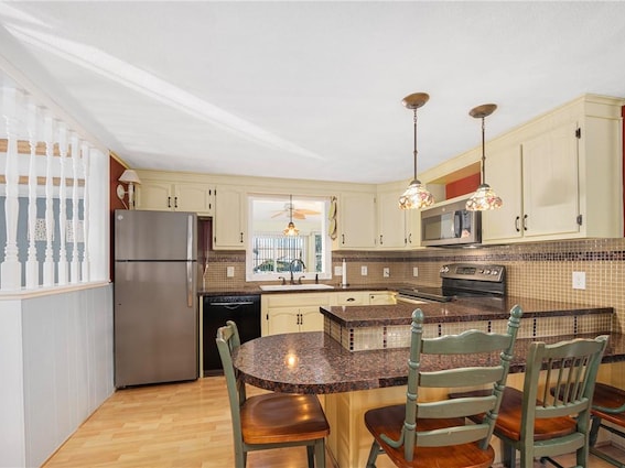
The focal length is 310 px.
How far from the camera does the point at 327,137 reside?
2630mm

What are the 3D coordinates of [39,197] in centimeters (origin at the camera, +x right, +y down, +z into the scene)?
(-456, -61, 499)

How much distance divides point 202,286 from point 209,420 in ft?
5.06

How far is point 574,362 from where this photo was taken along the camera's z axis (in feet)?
4.82

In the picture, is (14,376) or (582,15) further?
(14,376)

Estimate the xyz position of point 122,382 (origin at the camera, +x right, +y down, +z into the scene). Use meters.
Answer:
(-1.83, 1.44, 2.93)

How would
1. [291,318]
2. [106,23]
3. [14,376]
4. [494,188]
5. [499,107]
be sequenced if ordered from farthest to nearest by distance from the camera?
[291,318] > [494,188] > [499,107] > [14,376] > [106,23]

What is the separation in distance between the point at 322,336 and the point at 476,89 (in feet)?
5.69

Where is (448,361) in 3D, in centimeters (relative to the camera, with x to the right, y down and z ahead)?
(65, 62, 155)

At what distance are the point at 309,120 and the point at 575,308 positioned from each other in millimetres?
2190

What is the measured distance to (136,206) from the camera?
11.2 ft

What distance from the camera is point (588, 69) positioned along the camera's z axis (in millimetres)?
1735

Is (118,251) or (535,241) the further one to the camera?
(118,251)

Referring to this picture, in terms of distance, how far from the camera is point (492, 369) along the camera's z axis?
3.96ft

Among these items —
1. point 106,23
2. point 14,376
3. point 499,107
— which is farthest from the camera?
point 499,107

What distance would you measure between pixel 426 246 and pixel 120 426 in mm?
3254

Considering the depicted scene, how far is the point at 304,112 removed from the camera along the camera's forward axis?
7.11 ft

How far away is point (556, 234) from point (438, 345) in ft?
5.35

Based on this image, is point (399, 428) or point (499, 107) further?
point (499, 107)

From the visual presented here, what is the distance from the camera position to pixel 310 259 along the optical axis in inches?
305

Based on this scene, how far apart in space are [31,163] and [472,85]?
275 centimetres

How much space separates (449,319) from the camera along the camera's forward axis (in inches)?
71.3

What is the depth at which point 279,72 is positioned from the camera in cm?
166
